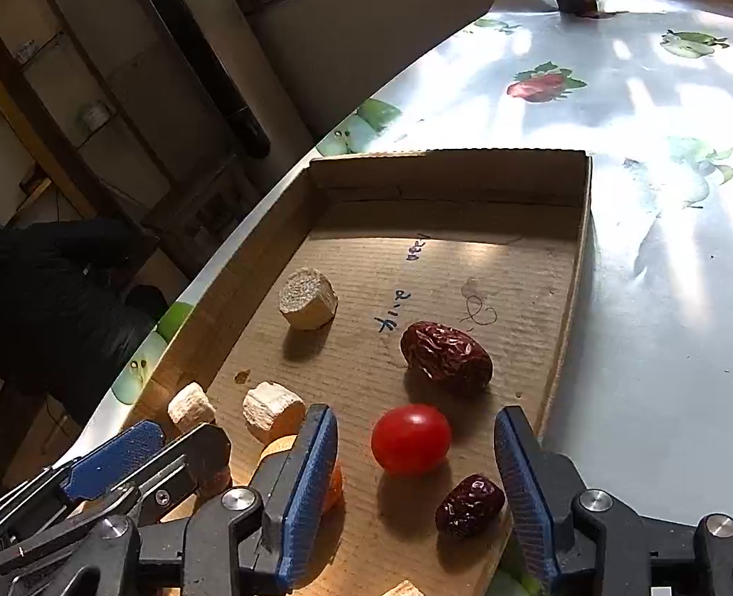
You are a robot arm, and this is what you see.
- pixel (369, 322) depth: 237 mm
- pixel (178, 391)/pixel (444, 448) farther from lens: pixel (178, 391)
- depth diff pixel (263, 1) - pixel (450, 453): 1420 mm
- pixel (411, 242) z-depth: 266 mm
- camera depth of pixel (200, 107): 1708 mm
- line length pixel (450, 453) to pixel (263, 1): 2053 mm
